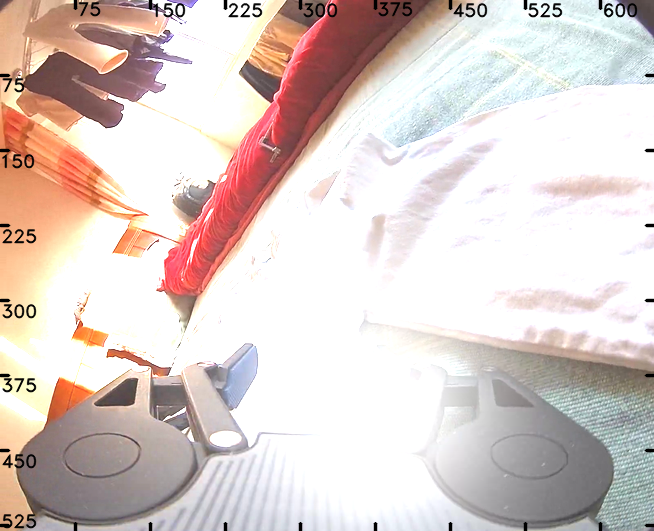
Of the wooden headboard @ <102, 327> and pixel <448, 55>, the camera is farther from the wooden headboard @ <102, 327>.
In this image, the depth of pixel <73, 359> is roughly 1120 millimetres.
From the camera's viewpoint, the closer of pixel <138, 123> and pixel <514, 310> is pixel <514, 310>.
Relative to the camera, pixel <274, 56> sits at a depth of 1317 millimetres.
